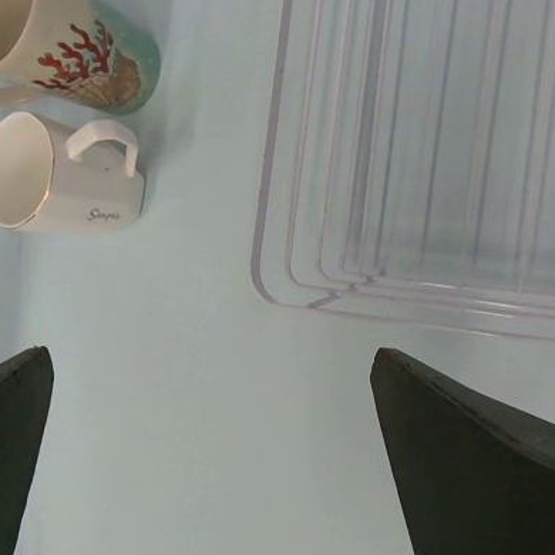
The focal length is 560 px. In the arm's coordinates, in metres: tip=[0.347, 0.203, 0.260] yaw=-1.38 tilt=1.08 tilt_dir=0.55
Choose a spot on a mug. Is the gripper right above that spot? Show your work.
Mug: pixel (30, 26)
Where the gripper would land: (428, 347)
Offset right in the image ~ -0.198 m
Offset up in the image ~ 0.206 m
Image right, in the arm's axes = (cos(yaw), sin(yaw)) = (cos(-1.38), sin(-1.38)) = (0.190, -0.982)
Image up, in the arm's axes = (-sin(yaw), cos(yaw)) = (0.982, 0.190)
Move = offset right * image right + offset up * image up = -0.198 * (0.190, -0.982) + 0.206 * (0.982, 0.190) = (0.165, 0.234) m
New position = tip + move = (0.347, 0.203) + (0.165, 0.234) = (0.512, 0.437) m
Length of the move = sqrt(0.165**2 + 0.234**2) = 0.286 m
Lined up (within 0.02 m)? 0.286 >= 0.02, so no
